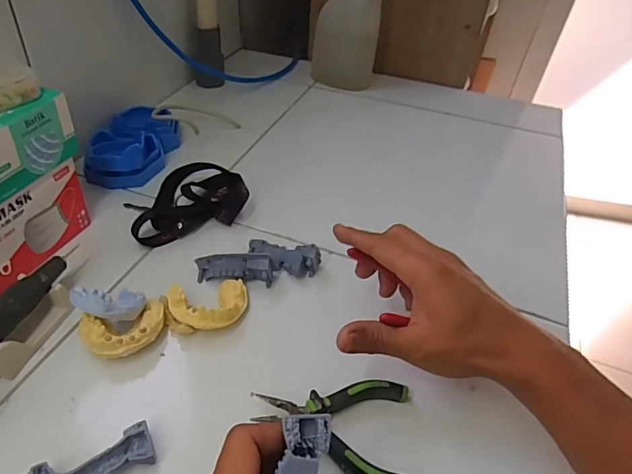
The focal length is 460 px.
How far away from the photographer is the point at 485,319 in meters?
0.334

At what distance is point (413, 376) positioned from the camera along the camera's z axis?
15.07 inches

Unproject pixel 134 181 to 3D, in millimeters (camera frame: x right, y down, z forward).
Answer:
(-226, -69, 553)

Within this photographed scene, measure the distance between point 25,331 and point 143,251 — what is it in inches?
5.58

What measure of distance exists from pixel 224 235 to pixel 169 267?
0.243 feet

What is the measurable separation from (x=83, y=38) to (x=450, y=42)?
0.553 metres

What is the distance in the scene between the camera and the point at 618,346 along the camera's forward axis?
5.032 ft

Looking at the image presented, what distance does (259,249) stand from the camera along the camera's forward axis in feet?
1.535

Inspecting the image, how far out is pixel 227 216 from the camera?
495 mm

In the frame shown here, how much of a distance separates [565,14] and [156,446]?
5.205 feet

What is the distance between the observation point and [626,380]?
4.714 ft

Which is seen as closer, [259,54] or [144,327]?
[144,327]

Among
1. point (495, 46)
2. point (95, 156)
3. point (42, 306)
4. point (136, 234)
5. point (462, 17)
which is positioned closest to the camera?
point (42, 306)

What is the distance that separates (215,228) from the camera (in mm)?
500

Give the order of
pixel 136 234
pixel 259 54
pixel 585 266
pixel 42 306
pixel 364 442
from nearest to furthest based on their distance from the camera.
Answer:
1. pixel 364 442
2. pixel 42 306
3. pixel 136 234
4. pixel 259 54
5. pixel 585 266

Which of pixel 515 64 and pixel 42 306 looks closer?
pixel 42 306

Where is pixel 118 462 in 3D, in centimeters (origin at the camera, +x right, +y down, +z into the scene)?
(-13.2, 15.0, 28.5)

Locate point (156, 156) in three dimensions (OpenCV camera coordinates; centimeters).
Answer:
(-20.5, -10.2, 57.1)

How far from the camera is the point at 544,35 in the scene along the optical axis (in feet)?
4.815

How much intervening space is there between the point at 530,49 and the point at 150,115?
1275 millimetres

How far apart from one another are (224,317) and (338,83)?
0.549 metres

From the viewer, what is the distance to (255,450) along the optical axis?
24.6cm

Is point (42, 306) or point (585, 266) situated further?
point (585, 266)
